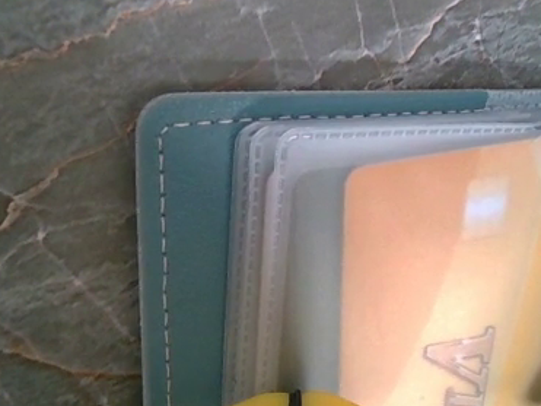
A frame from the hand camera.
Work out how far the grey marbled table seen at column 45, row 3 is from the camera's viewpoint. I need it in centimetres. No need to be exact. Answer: Looks like 7 centimetres.
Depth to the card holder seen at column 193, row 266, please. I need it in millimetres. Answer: It's roughly 85 millimetres from the lens.
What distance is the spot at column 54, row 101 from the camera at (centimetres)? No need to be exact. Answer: 7 centimetres or so.
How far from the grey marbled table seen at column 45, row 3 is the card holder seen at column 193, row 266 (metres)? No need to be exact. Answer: They're about 0.04 metres apart.
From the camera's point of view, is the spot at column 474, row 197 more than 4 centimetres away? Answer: yes
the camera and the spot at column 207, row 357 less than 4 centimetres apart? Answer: no
